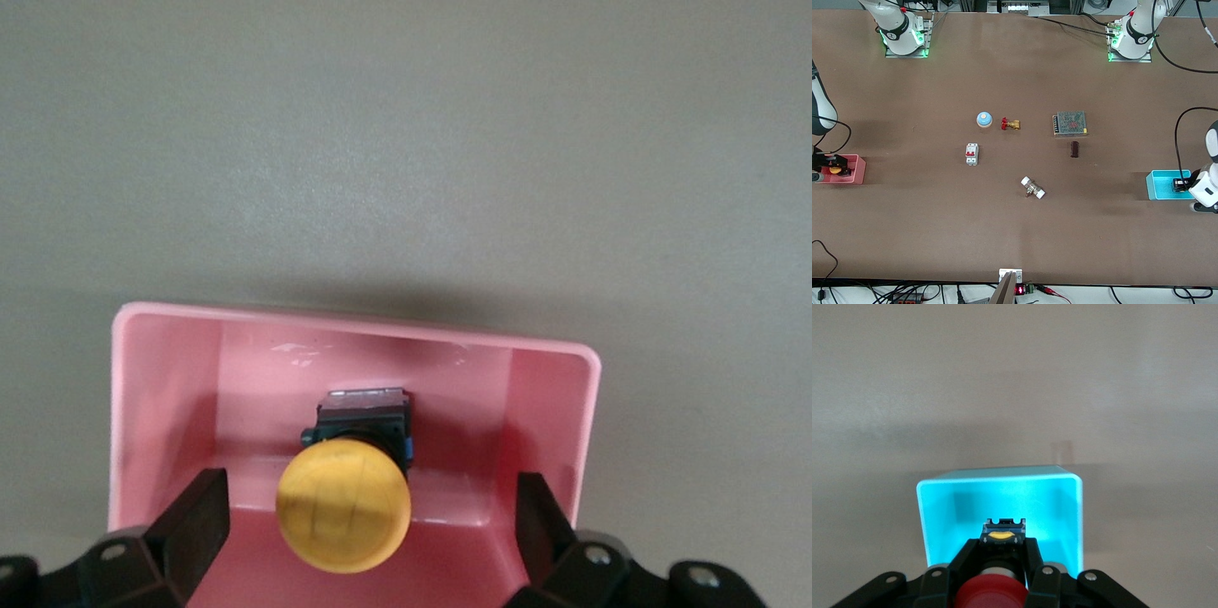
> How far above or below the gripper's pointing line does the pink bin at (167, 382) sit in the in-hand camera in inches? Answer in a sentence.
Jog 1.3 inches up.
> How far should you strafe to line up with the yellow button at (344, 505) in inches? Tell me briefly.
About 0.3 inches left.
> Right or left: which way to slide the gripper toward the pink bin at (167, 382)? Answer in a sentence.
Pretty sure it's left.
